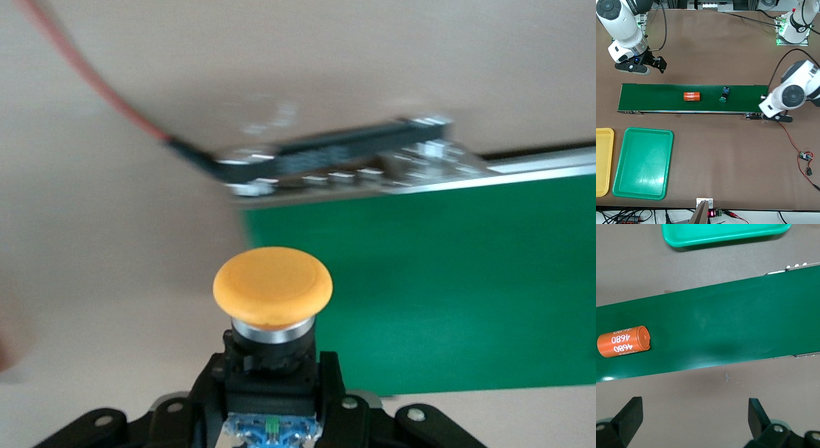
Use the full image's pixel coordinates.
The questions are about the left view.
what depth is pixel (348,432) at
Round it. About 10 centimetres
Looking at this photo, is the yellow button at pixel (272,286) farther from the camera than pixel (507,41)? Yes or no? No
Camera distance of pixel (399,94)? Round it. About 24 centimetres
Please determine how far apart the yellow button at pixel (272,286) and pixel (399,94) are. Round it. About 17 centimetres
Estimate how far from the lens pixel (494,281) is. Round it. About 21 centimetres
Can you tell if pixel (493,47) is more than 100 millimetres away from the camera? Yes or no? Yes
